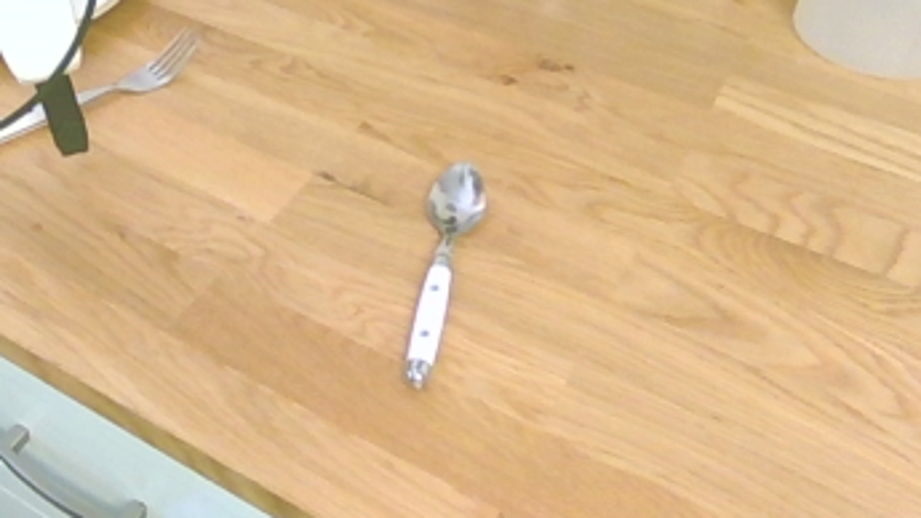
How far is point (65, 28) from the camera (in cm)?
54.8
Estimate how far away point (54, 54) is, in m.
0.552
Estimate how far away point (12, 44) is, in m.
0.541
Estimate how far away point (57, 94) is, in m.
0.618
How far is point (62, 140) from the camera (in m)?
0.646
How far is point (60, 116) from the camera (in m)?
0.631
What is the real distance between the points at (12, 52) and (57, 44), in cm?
2.3
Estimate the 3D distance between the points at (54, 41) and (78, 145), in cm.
12.1
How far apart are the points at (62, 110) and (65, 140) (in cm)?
2.5
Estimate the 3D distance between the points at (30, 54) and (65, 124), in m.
0.097
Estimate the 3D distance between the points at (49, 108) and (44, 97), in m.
0.010
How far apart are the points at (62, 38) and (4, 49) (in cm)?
3.0
